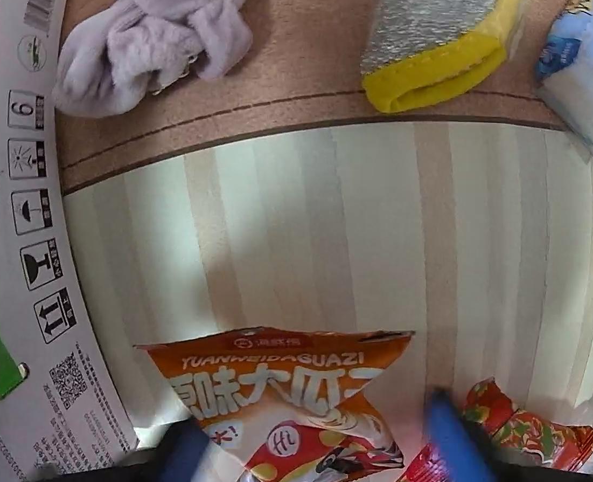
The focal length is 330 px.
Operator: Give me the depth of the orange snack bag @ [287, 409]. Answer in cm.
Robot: Close to 7.6 centimeters.
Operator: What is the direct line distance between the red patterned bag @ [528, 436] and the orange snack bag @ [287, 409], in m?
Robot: My estimate is 0.088 meters.
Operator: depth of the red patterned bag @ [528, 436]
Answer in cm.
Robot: I'd estimate 8.0 centimeters.
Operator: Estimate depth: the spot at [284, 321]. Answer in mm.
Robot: It's roughly 95 millimeters from the lens.
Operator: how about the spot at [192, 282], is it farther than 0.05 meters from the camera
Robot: Yes.
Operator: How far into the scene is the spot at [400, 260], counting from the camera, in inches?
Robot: Its depth is about 3.6 inches.
